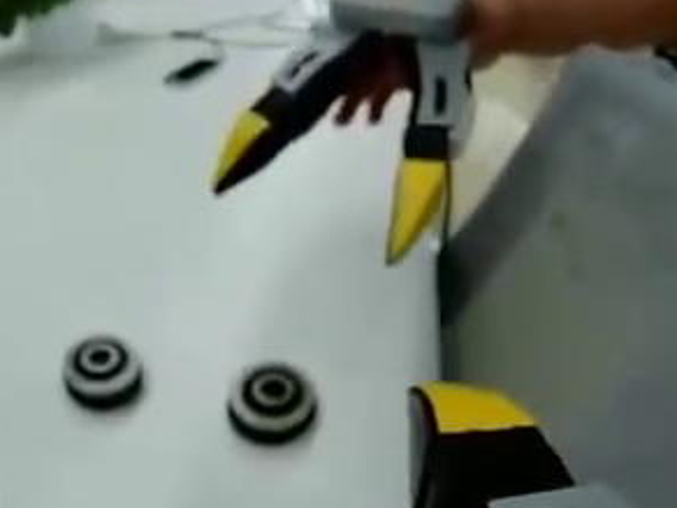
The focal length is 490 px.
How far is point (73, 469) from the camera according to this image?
0.20 m

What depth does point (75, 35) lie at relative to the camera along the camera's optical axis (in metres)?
0.70

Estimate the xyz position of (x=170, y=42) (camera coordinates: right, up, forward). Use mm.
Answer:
(-305, 396, 826)

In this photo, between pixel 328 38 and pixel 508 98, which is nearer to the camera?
pixel 328 38

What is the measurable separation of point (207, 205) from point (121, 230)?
2.99 inches

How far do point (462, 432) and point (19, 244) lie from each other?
346 mm

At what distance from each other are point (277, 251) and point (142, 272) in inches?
3.82

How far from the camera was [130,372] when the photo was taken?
0.23 metres

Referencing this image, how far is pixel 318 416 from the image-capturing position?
0.25 metres

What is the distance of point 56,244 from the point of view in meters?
0.33

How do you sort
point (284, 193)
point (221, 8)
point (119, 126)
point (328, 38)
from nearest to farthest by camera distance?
point (328, 38) → point (284, 193) → point (119, 126) → point (221, 8)

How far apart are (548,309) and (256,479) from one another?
0.18 meters

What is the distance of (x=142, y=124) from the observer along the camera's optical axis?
1.678 ft

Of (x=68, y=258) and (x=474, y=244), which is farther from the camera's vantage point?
(x=474, y=244)

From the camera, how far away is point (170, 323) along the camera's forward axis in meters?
0.28

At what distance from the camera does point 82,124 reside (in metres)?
0.50

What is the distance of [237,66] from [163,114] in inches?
9.03

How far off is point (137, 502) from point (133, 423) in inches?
1.81

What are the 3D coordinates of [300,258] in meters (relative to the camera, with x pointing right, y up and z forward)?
(-0.027, -0.003, 0.353)

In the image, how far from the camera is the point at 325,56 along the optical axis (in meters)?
0.27

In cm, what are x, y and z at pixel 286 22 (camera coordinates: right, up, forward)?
(-10.0, 52.1, 102.9)

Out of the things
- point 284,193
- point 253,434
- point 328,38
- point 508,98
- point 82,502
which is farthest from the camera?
point 508,98

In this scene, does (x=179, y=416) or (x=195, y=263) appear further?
(x=195, y=263)
